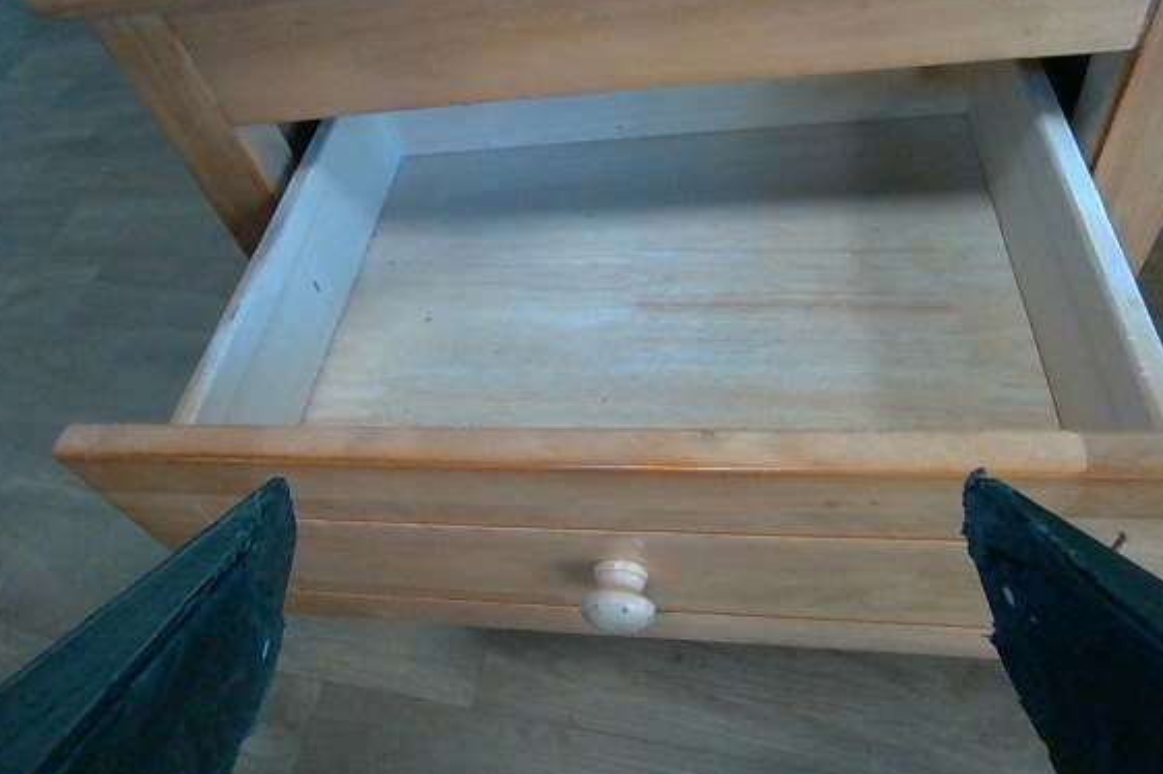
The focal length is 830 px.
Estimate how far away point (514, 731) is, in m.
0.58
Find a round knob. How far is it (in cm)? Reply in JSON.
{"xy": [615, 607], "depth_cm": 26.9}
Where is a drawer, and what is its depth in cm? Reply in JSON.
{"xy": [710, 336], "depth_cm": 38.4}
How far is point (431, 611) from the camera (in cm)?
33.5
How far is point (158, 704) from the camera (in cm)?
7.0
